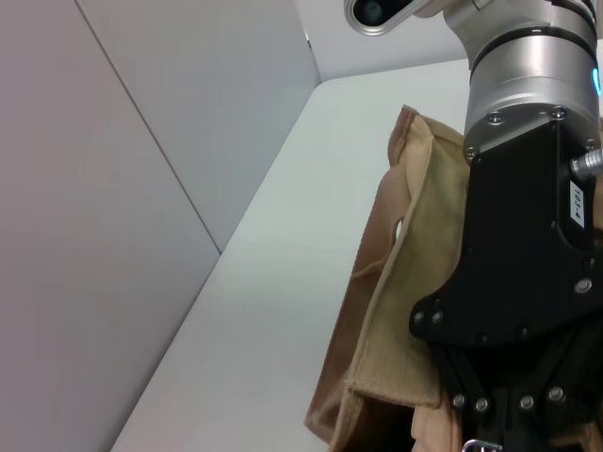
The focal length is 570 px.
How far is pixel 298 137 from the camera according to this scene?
82.7 centimetres

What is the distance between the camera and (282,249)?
25.74 inches

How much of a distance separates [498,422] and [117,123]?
432 millimetres

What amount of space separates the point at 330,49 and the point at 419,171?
0.608 meters

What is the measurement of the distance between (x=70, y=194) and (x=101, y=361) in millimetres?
152

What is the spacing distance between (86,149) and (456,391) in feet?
1.261

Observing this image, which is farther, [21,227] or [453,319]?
[21,227]

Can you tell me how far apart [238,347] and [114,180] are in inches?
7.80

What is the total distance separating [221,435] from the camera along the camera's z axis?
1.626ft

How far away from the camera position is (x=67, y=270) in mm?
482

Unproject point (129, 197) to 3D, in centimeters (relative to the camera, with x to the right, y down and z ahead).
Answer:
(-15.7, -3.0, 54.7)

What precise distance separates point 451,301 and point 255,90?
57.1 centimetres

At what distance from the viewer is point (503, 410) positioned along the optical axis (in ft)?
0.717

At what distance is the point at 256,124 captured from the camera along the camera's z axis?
0.764 m

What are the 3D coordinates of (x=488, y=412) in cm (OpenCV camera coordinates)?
(7.4, 7.1, 22.3)

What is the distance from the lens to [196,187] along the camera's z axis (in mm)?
642

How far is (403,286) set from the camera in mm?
288

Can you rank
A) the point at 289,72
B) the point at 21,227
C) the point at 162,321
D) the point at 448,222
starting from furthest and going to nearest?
1. the point at 289,72
2. the point at 162,321
3. the point at 21,227
4. the point at 448,222

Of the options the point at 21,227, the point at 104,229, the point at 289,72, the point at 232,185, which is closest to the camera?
the point at 21,227

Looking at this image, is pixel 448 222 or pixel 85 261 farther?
pixel 85 261

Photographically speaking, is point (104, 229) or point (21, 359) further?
point (104, 229)

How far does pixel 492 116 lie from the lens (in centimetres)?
28.4

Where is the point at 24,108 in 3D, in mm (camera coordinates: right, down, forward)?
(-207, -92, 443)
